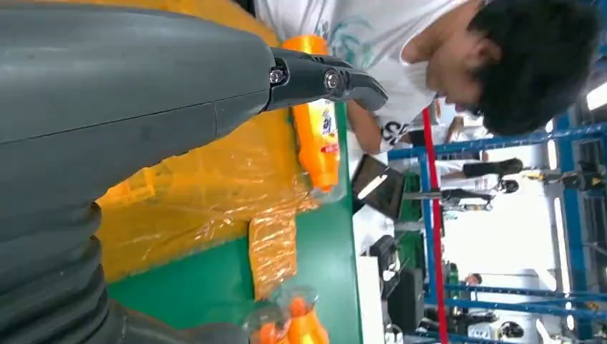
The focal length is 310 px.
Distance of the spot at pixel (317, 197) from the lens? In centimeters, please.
58.4

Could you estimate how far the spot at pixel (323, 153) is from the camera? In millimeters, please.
505

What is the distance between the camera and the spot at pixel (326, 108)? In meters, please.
0.510

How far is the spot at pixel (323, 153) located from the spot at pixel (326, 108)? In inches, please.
2.9

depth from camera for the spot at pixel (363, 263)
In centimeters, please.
80.0

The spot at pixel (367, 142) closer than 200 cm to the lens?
yes

